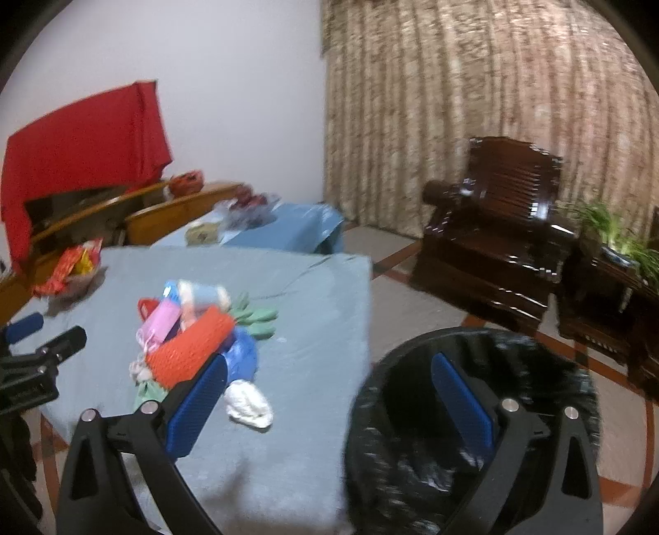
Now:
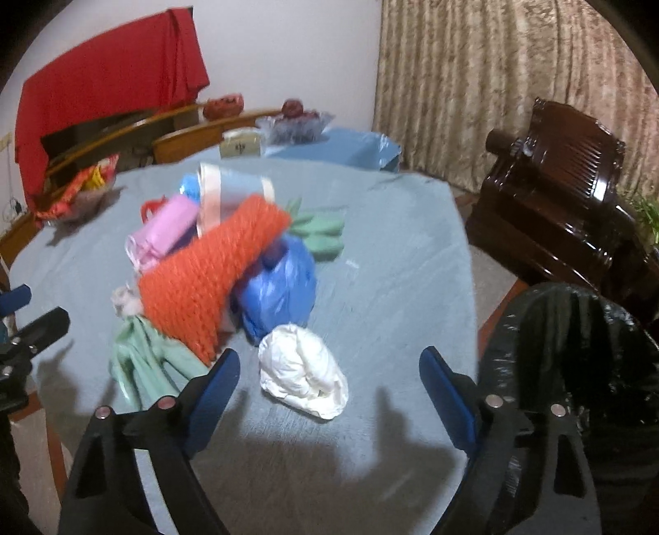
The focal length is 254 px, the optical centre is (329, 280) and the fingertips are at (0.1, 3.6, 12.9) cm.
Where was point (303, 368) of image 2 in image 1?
[246, 401]
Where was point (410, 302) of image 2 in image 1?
[316, 361]
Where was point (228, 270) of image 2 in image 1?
[204, 352]
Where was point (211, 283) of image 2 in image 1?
[196, 360]
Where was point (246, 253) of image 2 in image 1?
[213, 342]
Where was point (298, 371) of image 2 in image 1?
[243, 402]
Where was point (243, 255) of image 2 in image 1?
[212, 343]
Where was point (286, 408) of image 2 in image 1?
[242, 425]
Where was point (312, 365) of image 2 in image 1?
[250, 399]
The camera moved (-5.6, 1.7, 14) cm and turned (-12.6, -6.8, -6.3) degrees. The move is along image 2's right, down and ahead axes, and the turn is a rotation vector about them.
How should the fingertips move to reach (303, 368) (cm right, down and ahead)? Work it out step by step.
In image 1: (246, 401)
Lens distortion: too large to triangulate
Depth ≈ 13.6 cm
Right of the camera ≈ -1.5 cm
Down from the camera ≈ 5.0 cm
From the fingertips = (right, down, depth) - fingertips = (-1.5, 5.0, 13.6) - (0.1, 3.6, 12.9) = (-1.6, 1.4, 0.7) cm
Between the fingers? maybe
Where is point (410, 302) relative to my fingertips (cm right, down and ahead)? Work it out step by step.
In image 1: (316, 361)
Lens distortion: too large to triangulate
Depth ≈ 21.3 cm
Right of the camera ≈ 7.0 cm
Down from the camera ≈ 1.9 cm
From the fingertips = (right, down, depth) - fingertips = (7.0, 1.9, 21.3) - (0.1, 3.6, 12.9) = (6.9, -1.7, 8.4) cm
Between the fingers? no
